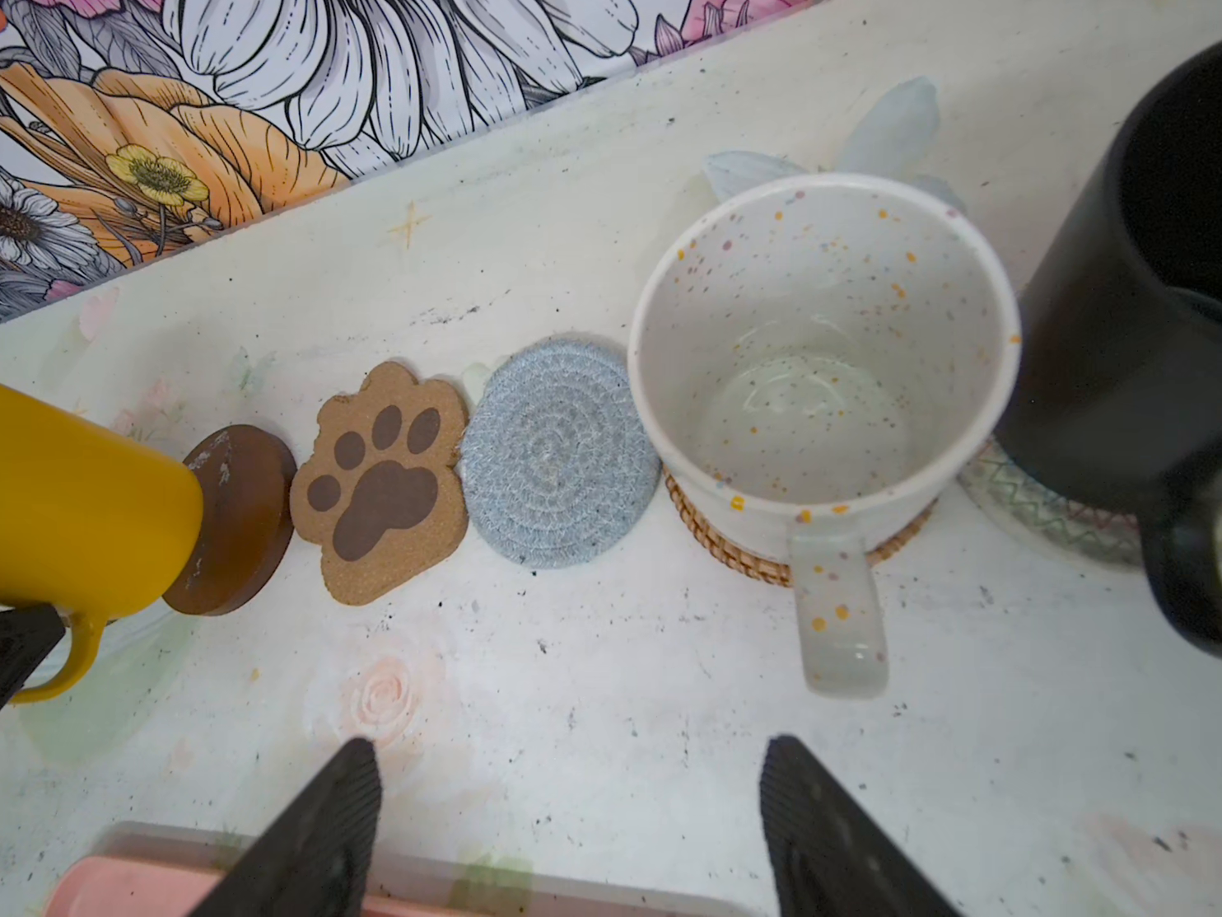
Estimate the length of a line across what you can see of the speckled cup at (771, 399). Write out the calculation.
Physical size ≈ 8.3 cm
Edge pixels: (630, 339), (953, 477)
Size in the image = √((953 - 630)² + (477 - 339)²) = 351 px
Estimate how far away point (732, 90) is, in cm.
29.7
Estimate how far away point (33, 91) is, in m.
0.367
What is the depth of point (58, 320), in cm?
51.2
